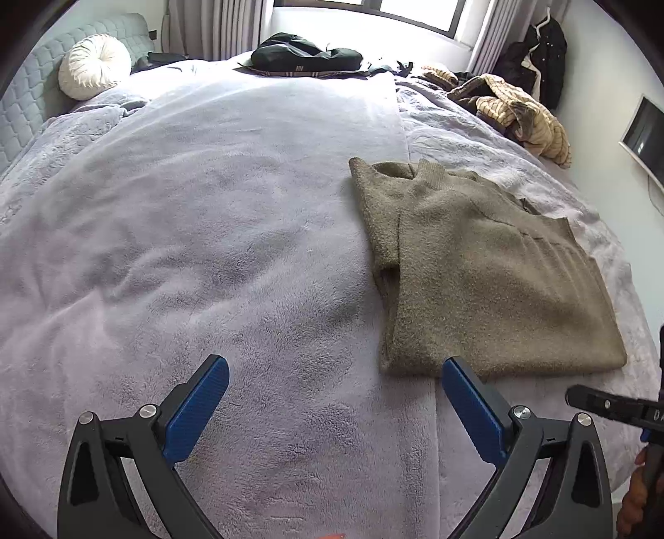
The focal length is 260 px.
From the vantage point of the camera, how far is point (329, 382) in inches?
5.97

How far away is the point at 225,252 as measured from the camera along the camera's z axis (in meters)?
0.184

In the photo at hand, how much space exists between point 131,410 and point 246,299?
10.8cm

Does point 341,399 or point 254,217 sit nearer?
point 341,399

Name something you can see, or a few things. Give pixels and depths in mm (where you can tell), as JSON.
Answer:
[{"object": "wall screen", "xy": [643, 132]}, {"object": "grey quilted headboard", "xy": [25, 104]}, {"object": "folded brown knit sweater", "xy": [477, 265], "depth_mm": 220}, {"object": "round white cushion", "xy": [93, 66]}]

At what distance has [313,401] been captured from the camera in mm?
141

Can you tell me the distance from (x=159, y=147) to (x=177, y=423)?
0.332m

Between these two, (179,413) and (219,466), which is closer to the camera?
(179,413)

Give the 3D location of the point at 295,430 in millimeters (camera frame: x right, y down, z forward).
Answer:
(-22, 85, 127)

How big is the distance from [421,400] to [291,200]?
0.671 ft

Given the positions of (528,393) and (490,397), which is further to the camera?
(528,393)

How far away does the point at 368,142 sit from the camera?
1.111 ft

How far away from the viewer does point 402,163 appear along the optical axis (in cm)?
30.4

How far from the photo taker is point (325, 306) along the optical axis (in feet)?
0.580

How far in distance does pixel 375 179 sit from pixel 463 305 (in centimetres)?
16.5

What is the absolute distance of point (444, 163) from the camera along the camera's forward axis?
35.2 cm

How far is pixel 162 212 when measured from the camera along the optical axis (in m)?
0.192

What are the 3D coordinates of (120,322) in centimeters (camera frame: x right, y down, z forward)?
(-14.9, 2.8, 13.1)
